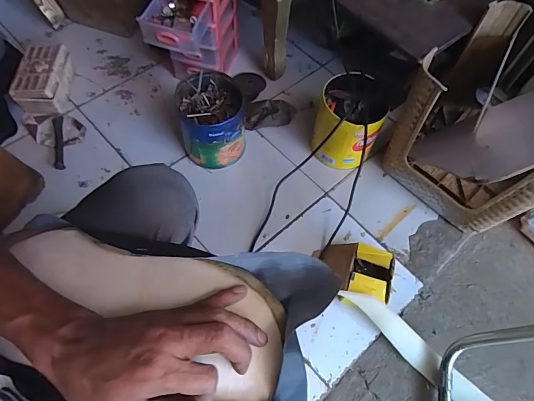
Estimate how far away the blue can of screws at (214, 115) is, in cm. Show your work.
Endpoints: (211, 72), (211, 170)
True size ≈ 22.5 cm
Apparent size = 170 − 72 = 98 px
Focal length ≈ 360 px
Depth = focal length × true size ÷ apparent size = 360 × 22.5 ÷ 98 = 82.7 cm
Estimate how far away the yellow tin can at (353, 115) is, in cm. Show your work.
Endpoints: (364, 75), (331, 168)
True size ≈ 23.1 cm
Apparent size = √((364 − 331)² + (168 − 75)²) = 99 px
Depth = focal length × true size ÷ apparent size = 360 × 23.1 ÷ 99 = 84.0 cm
